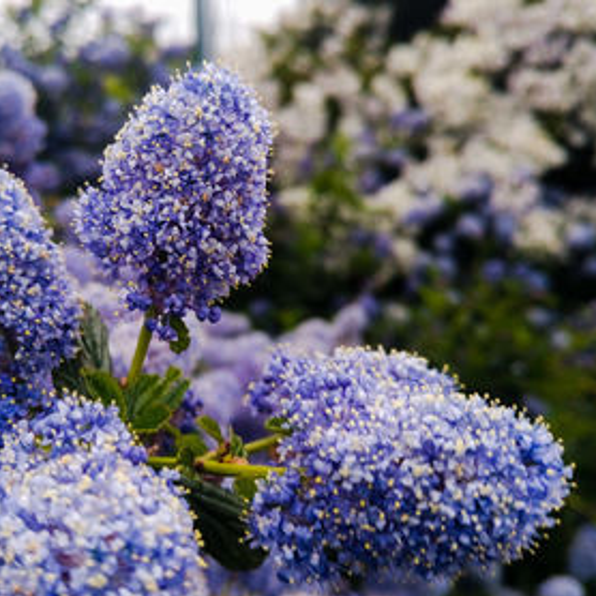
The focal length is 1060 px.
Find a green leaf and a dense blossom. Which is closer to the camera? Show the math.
Green leaf: at (221, 524), depth ≈ 19.9 cm
Dense blossom: at (399, 474), depth ≈ 17.0 cm
Compare the depths: 17.0 < 19.9
Closer: dense blossom
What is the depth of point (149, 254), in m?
0.188
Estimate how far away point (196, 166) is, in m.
0.186
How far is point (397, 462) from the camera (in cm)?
17.3
